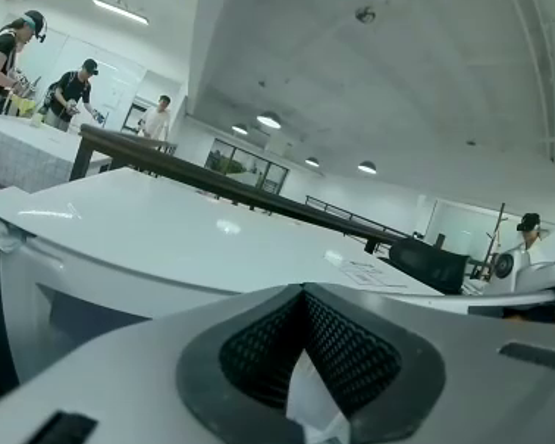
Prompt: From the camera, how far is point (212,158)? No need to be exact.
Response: Approximately 4.8 meters

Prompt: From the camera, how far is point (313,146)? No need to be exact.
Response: Approximately 4.7 meters

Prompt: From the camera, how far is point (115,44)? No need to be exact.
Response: Approximately 3.0 meters

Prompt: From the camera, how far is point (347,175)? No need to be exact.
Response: Approximately 4.7 meters

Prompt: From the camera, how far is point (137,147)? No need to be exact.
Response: Approximately 0.7 meters

